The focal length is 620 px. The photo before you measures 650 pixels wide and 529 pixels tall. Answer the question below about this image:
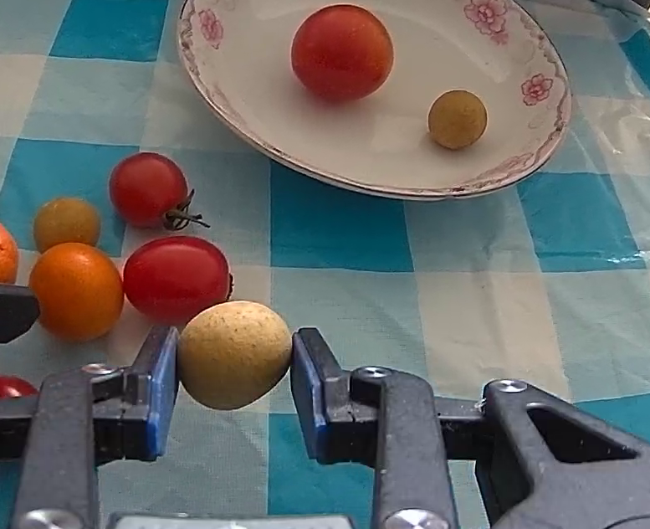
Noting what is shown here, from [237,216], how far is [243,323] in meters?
0.104

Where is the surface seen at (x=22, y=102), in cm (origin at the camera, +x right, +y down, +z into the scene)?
(-13.2, -7.0, 24.4)

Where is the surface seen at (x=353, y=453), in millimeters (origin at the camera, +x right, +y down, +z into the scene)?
(5, 31, 101)

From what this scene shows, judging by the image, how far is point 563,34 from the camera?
0.334m

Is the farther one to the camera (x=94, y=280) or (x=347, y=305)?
(x=347, y=305)

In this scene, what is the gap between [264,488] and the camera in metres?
0.181

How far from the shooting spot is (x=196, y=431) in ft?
0.614

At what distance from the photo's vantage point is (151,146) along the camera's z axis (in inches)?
9.59

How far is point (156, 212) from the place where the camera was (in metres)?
0.212

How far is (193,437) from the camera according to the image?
7.32 inches

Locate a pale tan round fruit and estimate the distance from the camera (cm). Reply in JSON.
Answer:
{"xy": [237, 356], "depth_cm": 13.2}

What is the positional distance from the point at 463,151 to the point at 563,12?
166 mm

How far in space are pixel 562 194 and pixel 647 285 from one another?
5.6 centimetres

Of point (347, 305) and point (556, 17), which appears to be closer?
point (347, 305)

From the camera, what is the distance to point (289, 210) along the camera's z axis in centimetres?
23.8

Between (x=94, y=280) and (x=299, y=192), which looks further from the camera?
(x=299, y=192)

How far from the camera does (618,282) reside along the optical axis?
24.1 cm

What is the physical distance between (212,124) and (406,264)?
10.0 centimetres
